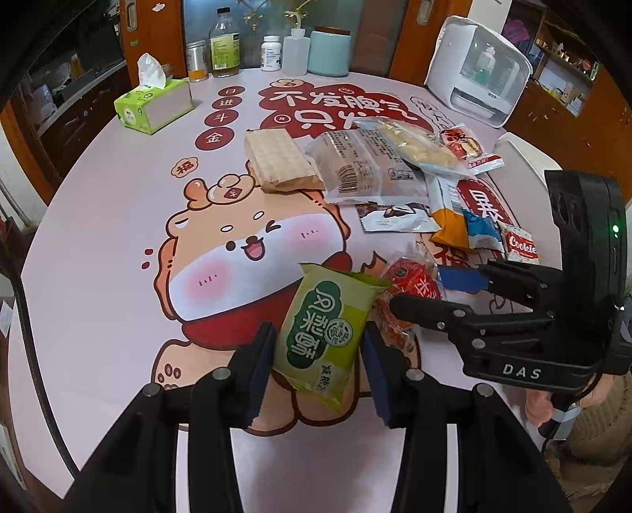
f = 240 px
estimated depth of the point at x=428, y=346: 17 cm
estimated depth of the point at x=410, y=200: 22 cm
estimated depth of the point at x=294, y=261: 20 cm
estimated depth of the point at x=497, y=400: 5 cm
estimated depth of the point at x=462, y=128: 29 cm
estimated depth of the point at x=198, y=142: 27 cm
